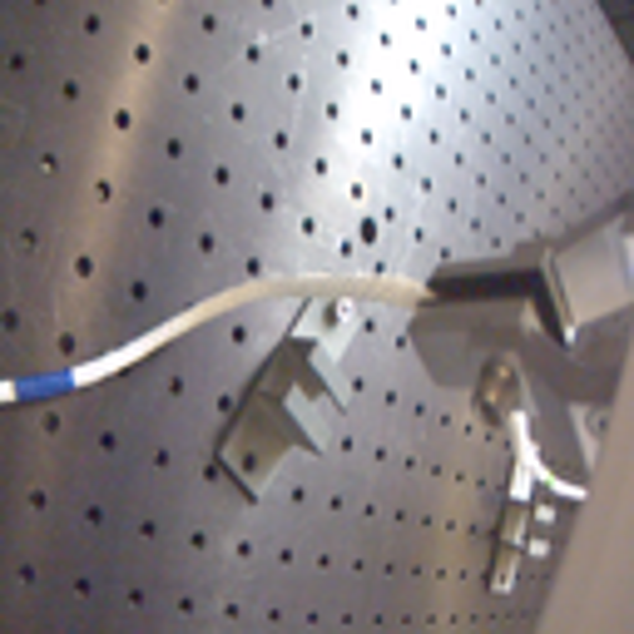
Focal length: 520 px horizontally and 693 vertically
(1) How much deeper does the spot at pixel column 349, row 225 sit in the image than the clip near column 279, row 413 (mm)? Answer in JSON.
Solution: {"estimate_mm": 40}
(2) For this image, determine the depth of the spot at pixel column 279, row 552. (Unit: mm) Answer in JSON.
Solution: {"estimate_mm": 249}
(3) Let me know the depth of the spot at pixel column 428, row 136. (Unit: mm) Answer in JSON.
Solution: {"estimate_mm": 305}
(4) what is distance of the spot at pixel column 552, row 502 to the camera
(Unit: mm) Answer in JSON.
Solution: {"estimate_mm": 399}
